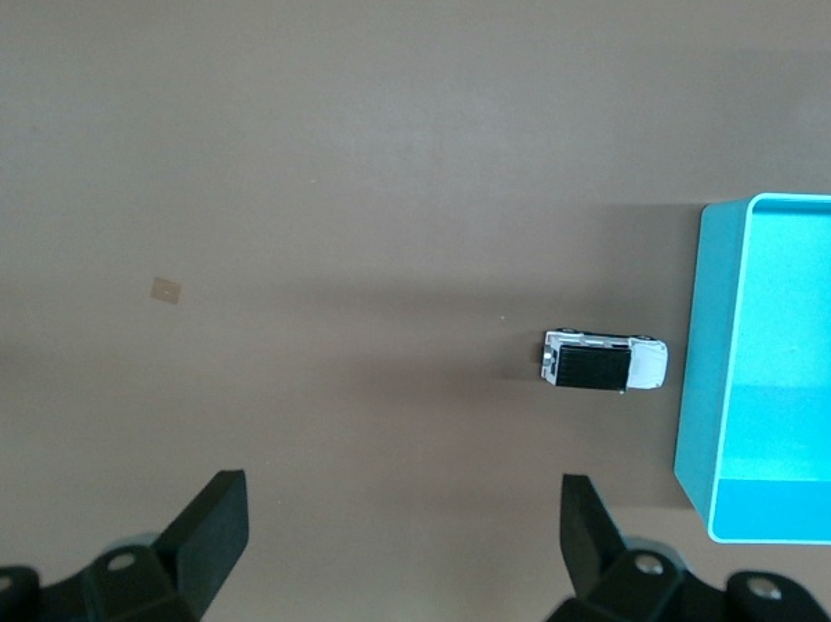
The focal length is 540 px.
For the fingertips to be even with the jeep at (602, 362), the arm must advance 350 mm.
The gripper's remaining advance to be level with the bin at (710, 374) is 332 mm.
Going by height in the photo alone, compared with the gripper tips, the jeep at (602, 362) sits higher.
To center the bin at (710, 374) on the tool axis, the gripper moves 265 mm right and 56 mm down.
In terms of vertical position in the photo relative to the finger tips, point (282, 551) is further down.
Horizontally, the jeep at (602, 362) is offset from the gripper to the right.
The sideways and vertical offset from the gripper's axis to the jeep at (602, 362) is 167 mm right and 48 mm down.
